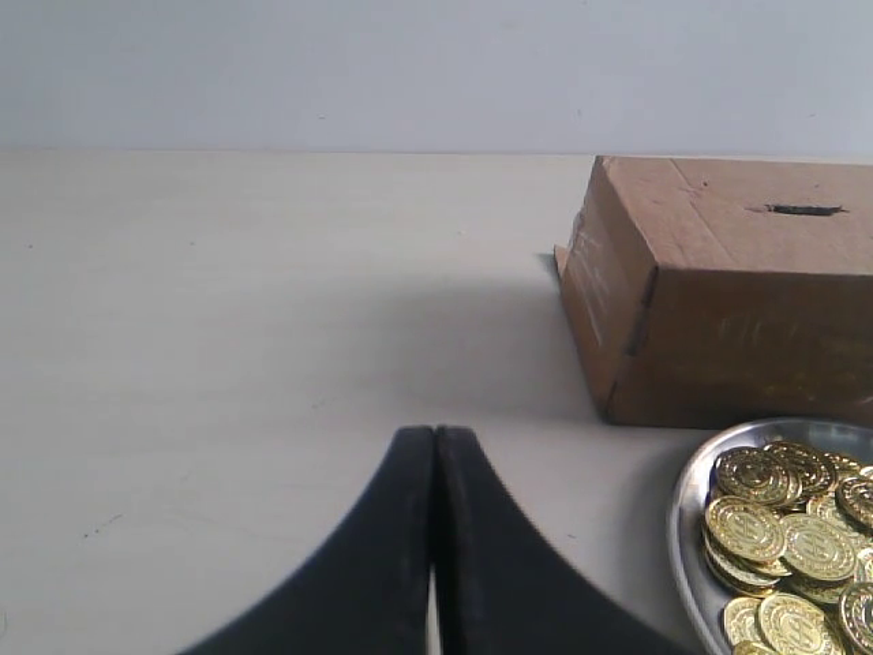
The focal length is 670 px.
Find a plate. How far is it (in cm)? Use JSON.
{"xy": [704, 599], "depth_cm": 28.7}
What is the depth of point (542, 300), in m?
0.472
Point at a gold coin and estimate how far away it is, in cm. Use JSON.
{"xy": [820, 551], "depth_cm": 30.4}
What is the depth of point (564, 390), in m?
0.396
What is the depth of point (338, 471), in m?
0.339
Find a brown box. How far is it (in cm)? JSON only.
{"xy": [716, 279], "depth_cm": 31.8}
